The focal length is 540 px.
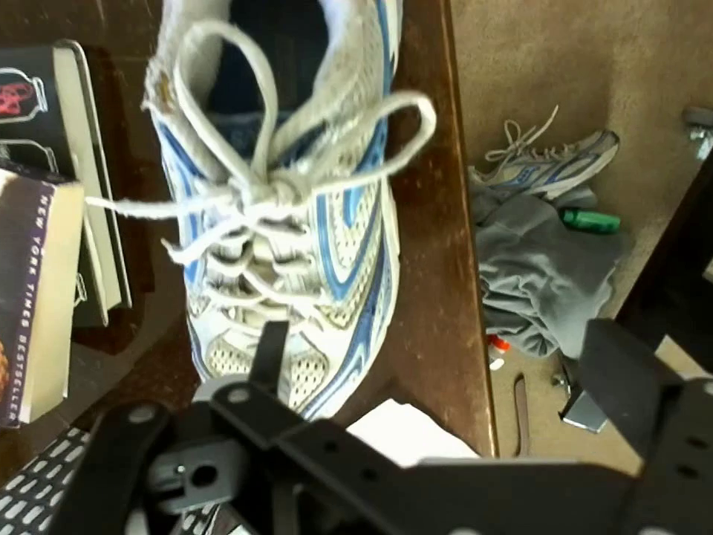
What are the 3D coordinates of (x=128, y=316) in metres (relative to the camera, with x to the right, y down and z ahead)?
(-0.136, 0.029, 0.321)

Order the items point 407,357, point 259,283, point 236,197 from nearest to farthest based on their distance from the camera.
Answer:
point 236,197 → point 259,283 → point 407,357

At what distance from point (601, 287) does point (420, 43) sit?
784 millimetres

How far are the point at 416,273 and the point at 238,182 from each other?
5.19 inches

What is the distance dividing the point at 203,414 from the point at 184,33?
0.14 metres

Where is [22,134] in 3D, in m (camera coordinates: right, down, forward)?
(-0.167, -0.066, 0.268)

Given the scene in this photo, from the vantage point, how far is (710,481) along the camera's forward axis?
8.4 cm

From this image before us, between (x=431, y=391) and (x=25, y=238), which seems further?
(x=431, y=391)

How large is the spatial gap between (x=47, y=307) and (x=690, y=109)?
3.301 ft

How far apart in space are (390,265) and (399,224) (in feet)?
0.11

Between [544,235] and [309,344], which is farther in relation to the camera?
[544,235]

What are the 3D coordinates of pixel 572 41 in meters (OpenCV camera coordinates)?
(0.357, -0.376, 0.922)

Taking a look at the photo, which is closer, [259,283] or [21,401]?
[259,283]

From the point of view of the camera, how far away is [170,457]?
0.335 feet

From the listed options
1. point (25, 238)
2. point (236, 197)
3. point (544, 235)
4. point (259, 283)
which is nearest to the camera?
point (236, 197)

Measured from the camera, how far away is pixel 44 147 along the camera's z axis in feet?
0.88

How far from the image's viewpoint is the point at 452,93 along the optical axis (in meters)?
0.26

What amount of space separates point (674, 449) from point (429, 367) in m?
0.21

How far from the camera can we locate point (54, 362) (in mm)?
284

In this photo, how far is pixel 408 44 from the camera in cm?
25.7

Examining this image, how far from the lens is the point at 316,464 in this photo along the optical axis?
8.5 centimetres

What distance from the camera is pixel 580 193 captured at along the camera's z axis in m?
0.95

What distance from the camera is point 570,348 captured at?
964 mm
